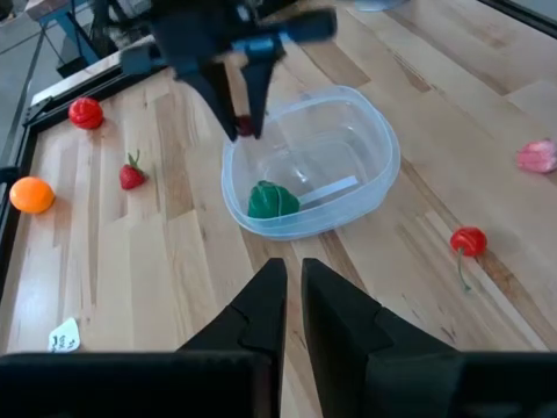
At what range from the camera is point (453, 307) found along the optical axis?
0.287m

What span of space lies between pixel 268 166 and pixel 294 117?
0.061 metres

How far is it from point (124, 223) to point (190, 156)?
12.2 centimetres

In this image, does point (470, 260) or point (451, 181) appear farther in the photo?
point (451, 181)

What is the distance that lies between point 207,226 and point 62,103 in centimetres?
51.3

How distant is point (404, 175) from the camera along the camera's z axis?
1.224 feet

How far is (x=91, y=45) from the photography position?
1457mm

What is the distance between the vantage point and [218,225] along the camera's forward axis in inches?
16.16

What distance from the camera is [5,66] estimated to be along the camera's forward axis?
3.708 metres

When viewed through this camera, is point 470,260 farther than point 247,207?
No

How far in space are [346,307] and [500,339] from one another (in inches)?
9.72

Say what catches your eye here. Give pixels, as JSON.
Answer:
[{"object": "tub", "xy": [356, 185]}]

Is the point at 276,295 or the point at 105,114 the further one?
the point at 105,114

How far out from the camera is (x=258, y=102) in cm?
31.8

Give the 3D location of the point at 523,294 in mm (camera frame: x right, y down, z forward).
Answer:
(178, 62, 277)

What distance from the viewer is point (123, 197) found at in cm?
49.1

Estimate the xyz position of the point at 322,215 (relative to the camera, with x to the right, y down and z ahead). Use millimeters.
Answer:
(39, 6, 339)

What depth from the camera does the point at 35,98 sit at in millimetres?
761
